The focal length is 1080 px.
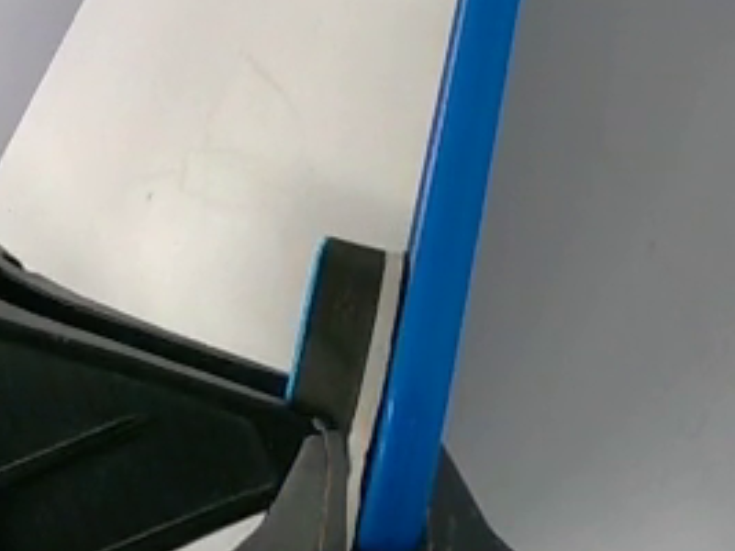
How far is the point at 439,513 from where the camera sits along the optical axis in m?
0.112

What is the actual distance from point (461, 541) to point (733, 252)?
167mm

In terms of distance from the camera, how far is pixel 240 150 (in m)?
0.463

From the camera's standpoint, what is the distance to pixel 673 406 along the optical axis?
0.796ft

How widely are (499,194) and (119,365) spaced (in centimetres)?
15.6

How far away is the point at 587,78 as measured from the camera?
31.2cm

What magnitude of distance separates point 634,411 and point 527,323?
48 millimetres

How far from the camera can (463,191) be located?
0.369 feet

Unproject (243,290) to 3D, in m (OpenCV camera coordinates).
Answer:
(-0.047, 0.006, 0.412)

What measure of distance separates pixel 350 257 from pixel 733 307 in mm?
94

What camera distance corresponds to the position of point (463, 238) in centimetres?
11.1

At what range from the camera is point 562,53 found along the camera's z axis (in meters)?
0.326

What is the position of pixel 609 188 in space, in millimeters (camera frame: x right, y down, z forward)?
(65, -23, 287)

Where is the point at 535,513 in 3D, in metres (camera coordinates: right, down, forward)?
(0.041, 0.059, 0.260)

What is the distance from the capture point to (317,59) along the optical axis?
443 millimetres

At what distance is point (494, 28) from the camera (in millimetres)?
119

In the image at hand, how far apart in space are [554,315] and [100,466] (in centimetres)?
13.3
